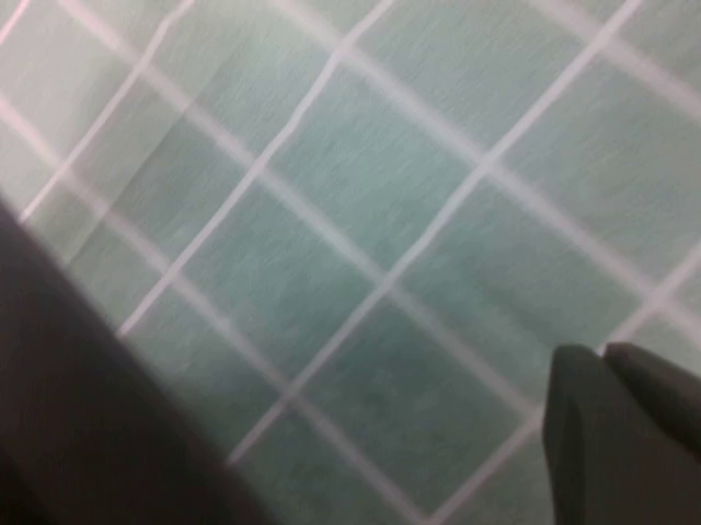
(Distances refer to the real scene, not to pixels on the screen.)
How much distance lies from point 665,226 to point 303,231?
0.296ft

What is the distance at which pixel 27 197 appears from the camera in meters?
0.205

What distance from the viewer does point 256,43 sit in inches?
7.32

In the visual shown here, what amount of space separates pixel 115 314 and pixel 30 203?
4.5 cm

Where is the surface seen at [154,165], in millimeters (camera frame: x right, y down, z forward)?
(-56, -33, 195)

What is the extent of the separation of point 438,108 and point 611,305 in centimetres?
6.5

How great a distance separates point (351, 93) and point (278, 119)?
0.022m

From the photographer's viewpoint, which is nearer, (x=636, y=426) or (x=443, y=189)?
(x=636, y=426)

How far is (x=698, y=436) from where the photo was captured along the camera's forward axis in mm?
87

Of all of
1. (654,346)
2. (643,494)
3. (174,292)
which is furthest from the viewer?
(174,292)

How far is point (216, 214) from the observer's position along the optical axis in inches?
7.44

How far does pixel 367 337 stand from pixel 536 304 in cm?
4.4

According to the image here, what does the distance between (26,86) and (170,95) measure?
0.163 ft

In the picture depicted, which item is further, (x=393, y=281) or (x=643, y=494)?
(x=393, y=281)

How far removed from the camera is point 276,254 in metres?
0.185

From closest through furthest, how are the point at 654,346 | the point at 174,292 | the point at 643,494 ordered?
1. the point at 643,494
2. the point at 654,346
3. the point at 174,292

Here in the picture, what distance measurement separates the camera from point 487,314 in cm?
16.9

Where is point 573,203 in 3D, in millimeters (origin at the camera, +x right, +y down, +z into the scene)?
(55, -18, 163)

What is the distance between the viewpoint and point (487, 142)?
0.167 m

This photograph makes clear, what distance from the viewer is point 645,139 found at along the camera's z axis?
15.8 centimetres

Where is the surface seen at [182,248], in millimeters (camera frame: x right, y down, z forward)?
(-48, -8, 191)

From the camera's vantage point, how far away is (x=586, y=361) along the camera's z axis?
0.107 metres
